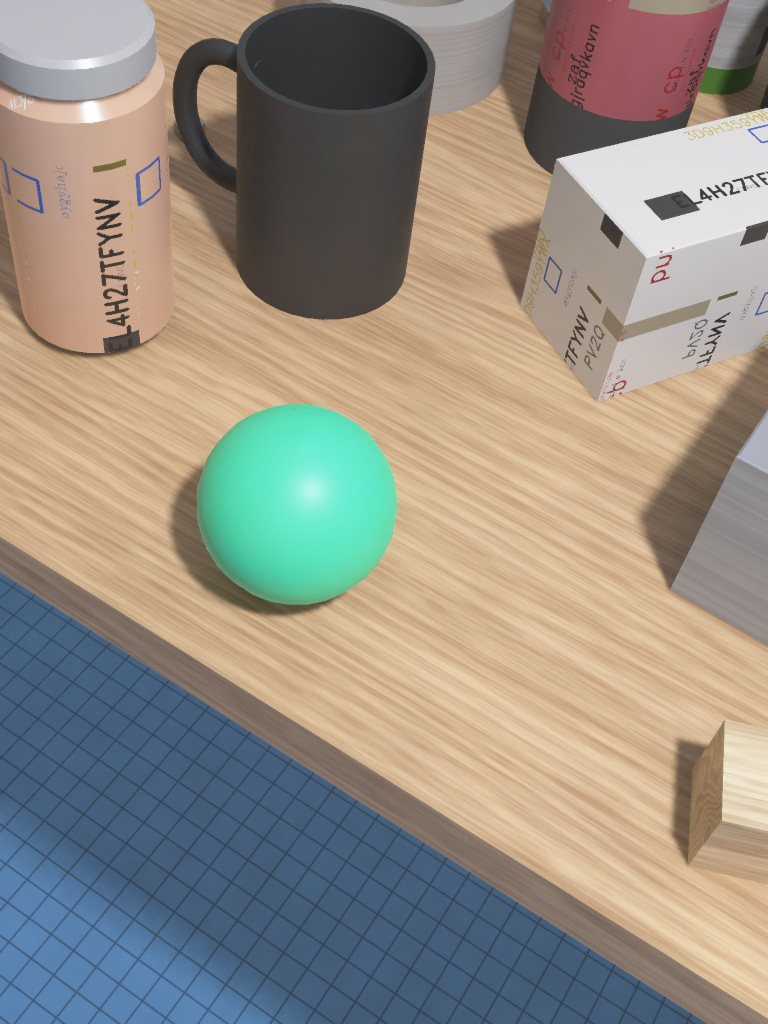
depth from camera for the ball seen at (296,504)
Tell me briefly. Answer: Approximately 0.376 meters.
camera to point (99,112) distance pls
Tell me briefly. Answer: I'd estimate 0.401 meters.
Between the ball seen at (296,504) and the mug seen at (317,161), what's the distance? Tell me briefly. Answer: Around 0.148 meters.
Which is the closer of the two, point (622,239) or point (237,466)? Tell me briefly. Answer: I'd say point (237,466).
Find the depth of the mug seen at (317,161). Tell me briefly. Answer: Estimated at 0.452 meters.
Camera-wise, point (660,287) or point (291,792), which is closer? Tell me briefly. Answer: Pretty sure it's point (660,287).
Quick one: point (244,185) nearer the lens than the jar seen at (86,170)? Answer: No
